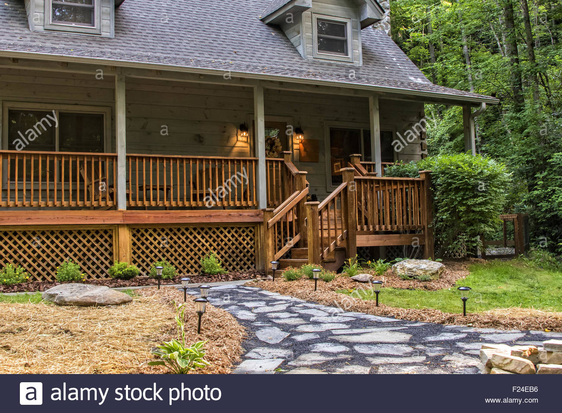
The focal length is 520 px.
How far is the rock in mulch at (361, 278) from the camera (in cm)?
767.2
